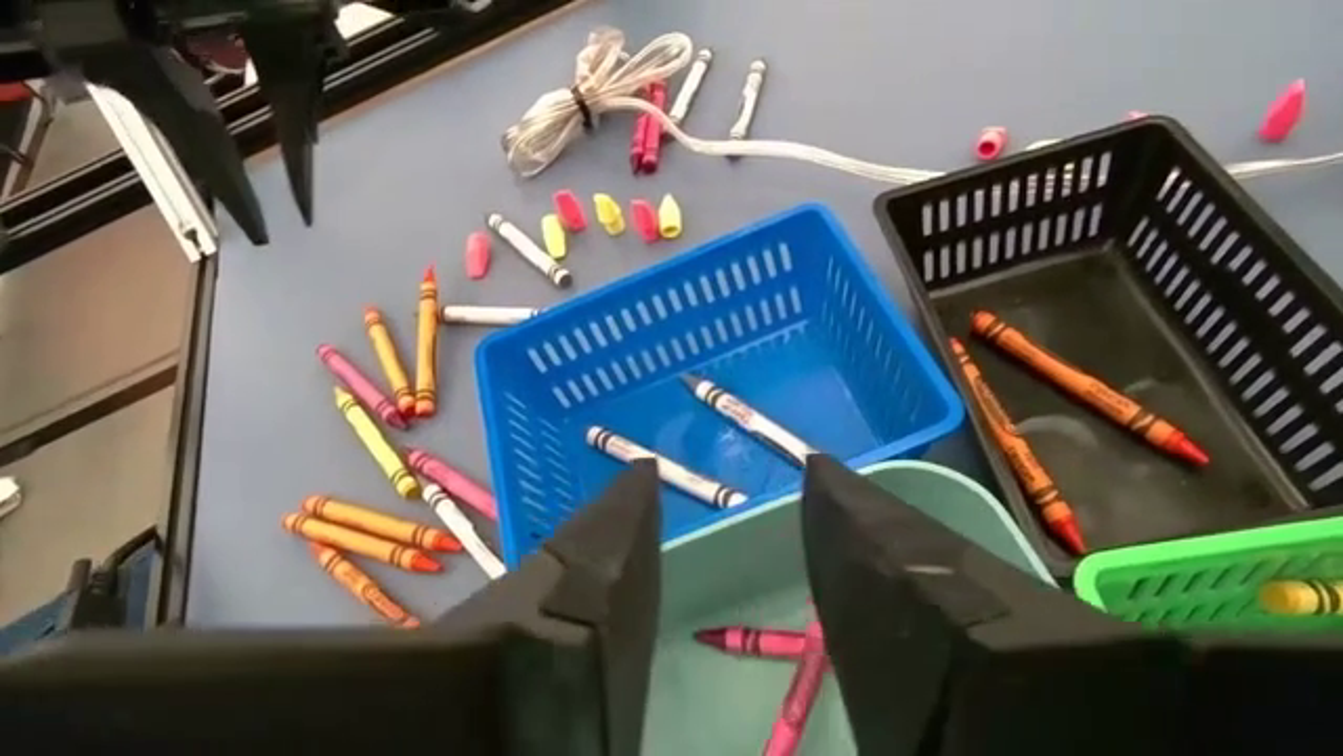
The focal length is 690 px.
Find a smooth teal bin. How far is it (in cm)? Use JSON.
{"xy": [735, 568], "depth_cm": 22.1}
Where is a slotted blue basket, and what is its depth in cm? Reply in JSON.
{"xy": [762, 313], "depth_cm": 29.8}
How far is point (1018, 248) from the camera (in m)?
0.286
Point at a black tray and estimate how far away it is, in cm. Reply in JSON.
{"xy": [1098, 238], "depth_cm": 28.4}
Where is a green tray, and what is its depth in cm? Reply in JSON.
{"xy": [1182, 584], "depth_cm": 17.8}
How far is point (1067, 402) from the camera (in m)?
0.257
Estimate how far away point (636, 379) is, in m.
0.305
